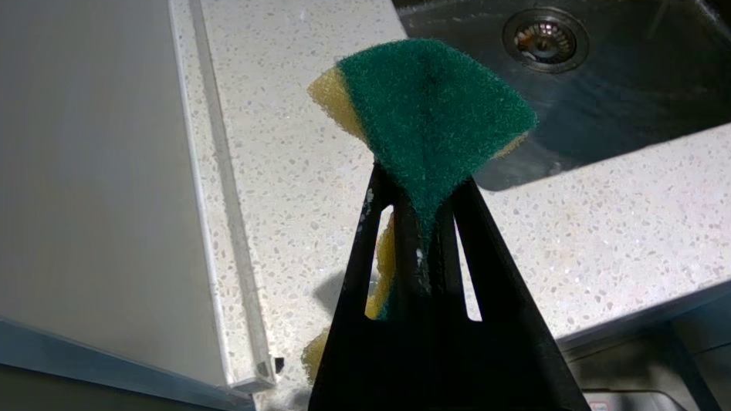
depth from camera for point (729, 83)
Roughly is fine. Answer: 63 cm
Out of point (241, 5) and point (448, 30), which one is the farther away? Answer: Point (448, 30)
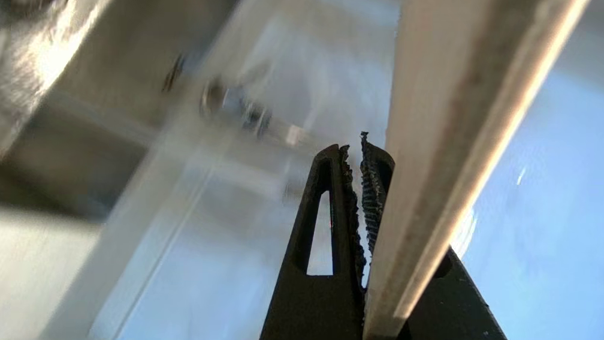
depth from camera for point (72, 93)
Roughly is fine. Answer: 61 cm
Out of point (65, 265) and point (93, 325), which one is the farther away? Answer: Point (93, 325)
